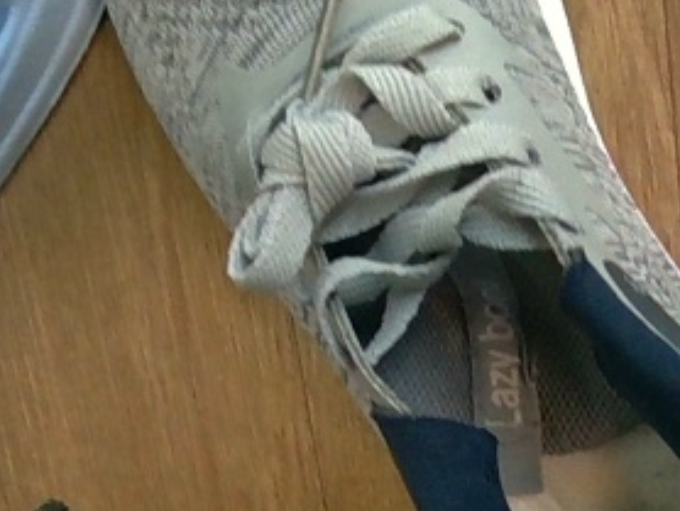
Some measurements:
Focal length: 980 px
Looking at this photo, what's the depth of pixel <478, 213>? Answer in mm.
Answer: around 158 mm
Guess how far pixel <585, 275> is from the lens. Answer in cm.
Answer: around 14.6 cm
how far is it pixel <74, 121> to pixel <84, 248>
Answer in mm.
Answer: around 36 mm
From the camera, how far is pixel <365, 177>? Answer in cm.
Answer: around 16.2 cm
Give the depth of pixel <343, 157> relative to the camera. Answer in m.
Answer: around 0.159 m
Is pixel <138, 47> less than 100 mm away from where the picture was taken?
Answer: no
